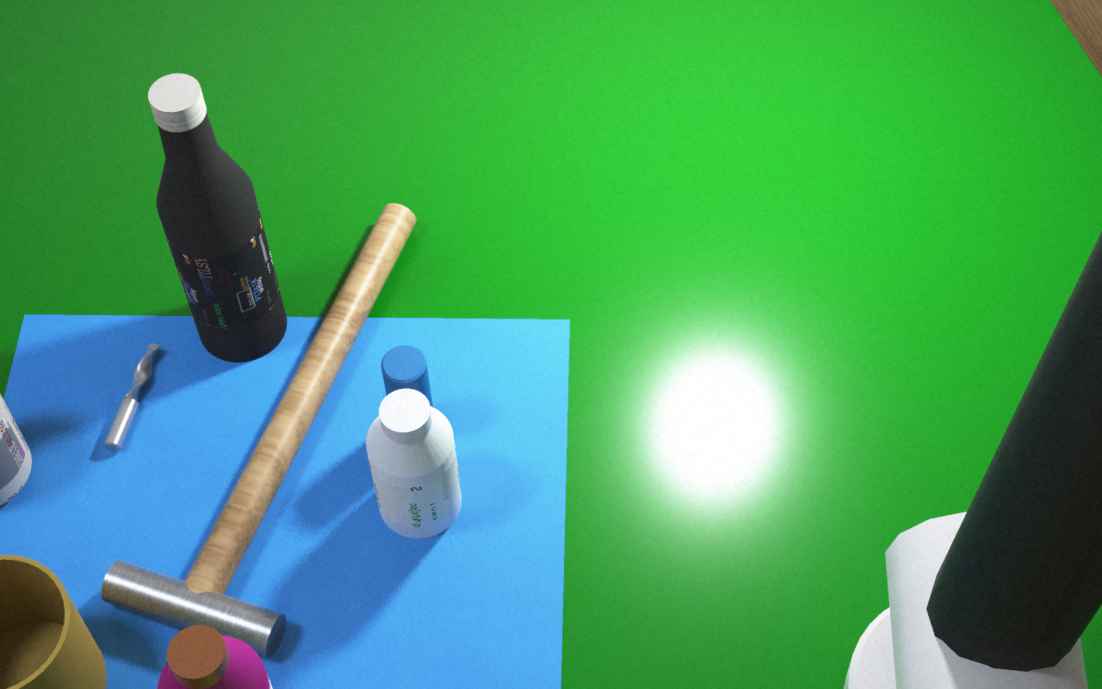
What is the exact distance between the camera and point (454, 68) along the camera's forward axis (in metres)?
1.291

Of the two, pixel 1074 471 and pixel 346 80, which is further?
pixel 346 80

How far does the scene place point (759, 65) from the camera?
128.6cm

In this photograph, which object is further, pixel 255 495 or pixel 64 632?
pixel 255 495

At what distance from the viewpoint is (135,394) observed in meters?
1.118

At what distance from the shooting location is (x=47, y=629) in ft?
3.371

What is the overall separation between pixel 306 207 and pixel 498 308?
0.545 feet

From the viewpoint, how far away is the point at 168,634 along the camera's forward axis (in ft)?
3.374

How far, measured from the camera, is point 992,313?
3.778 feet

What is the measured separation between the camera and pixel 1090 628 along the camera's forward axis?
40.10 inches

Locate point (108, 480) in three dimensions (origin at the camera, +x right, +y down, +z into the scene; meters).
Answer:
(-0.284, 0.087, 1.091)

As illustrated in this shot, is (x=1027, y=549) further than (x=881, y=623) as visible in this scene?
No

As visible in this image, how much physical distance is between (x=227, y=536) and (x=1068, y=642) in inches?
19.57

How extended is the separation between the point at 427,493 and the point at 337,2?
0.487m

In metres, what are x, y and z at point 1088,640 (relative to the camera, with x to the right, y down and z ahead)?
(0.322, 0.177, 1.014)

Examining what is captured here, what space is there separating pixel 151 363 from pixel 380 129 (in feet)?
0.832

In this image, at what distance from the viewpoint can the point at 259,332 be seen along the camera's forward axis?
112.2 cm

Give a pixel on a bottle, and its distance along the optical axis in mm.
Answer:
(214, 230), 1027 mm
